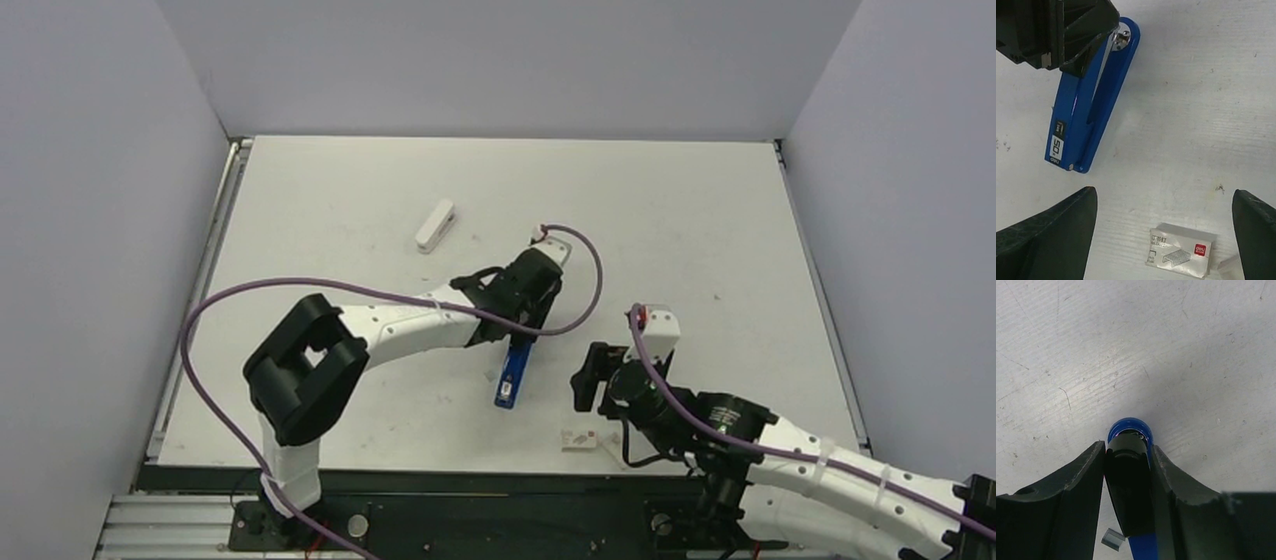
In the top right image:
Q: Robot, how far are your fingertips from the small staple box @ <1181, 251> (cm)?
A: 10.7 centimetres.
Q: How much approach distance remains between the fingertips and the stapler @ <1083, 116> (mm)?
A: 113 millimetres.
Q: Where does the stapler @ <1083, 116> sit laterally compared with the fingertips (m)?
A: Left by 0.072 metres.
